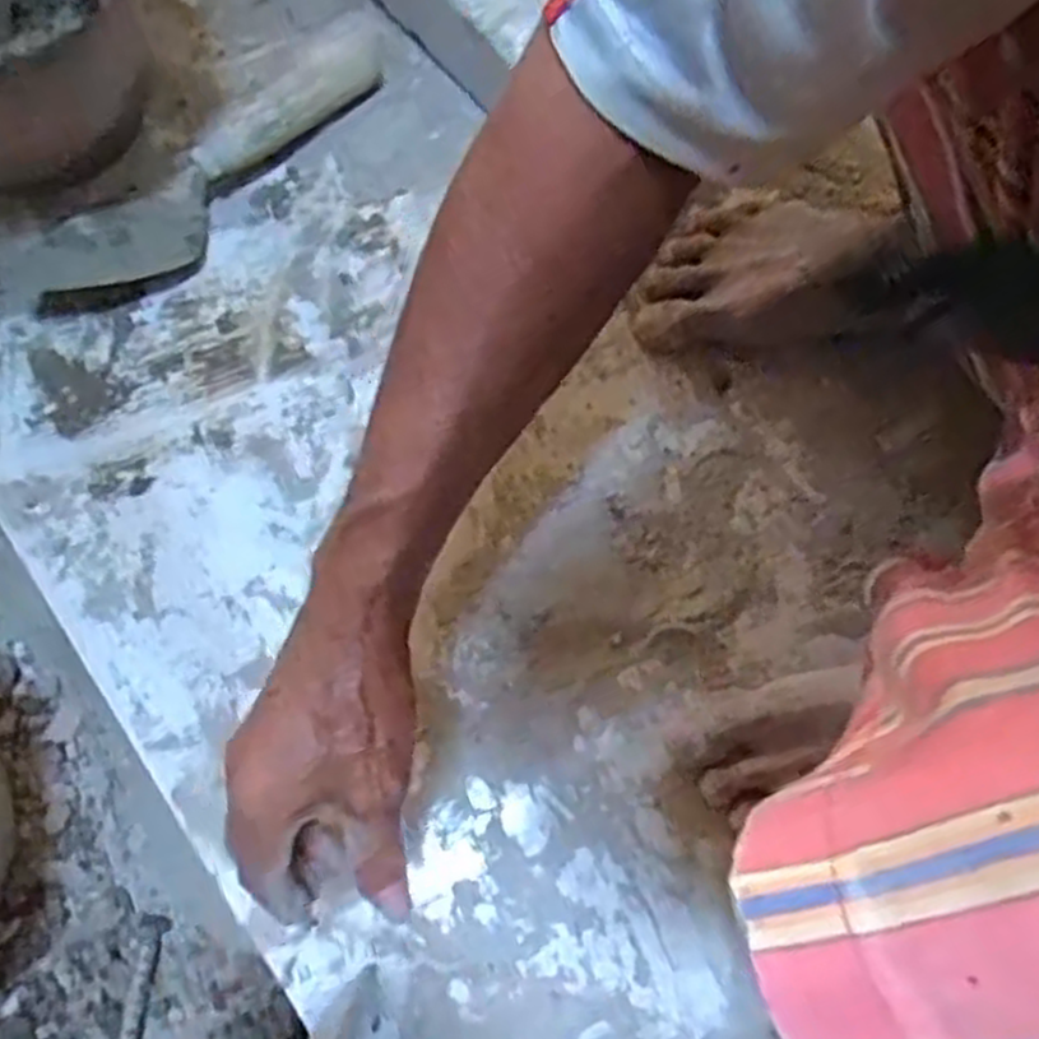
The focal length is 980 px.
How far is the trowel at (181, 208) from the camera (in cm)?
62.6
